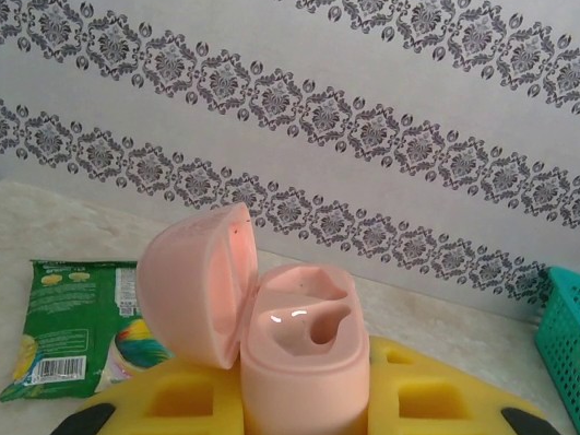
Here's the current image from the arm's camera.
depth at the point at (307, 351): 7.3 cm.
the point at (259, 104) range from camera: 48.4 cm.
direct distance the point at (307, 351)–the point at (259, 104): 43.9 cm.
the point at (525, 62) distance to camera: 44.9 cm.
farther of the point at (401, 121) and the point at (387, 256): The point at (387, 256).
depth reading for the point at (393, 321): 55.3 cm.
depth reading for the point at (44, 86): 47.9 cm.
